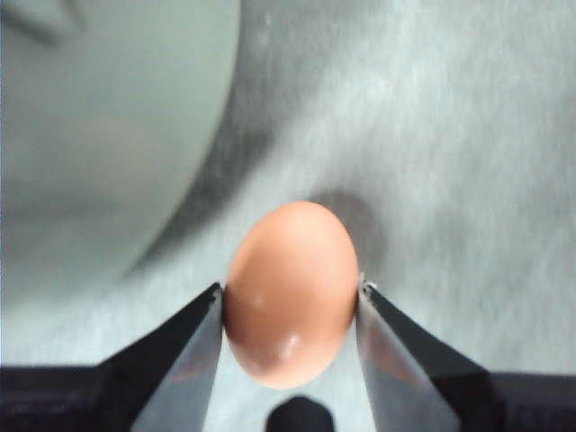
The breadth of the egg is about 3.9 cm.
